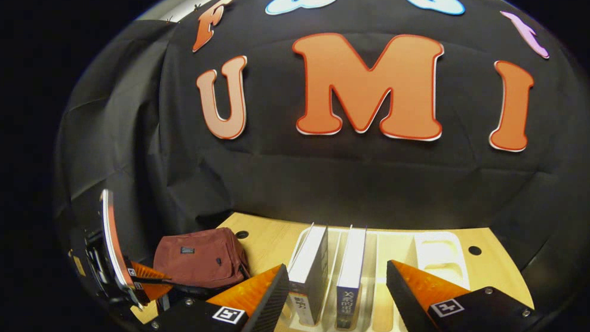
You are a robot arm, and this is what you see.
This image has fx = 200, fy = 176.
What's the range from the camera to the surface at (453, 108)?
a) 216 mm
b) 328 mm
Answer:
b
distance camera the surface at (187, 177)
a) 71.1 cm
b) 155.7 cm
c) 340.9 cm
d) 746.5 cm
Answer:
a
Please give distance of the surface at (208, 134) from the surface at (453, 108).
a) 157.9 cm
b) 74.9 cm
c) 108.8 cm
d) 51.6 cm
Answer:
b
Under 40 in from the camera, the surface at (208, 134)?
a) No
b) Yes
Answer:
b
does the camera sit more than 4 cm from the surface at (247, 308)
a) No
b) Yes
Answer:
b
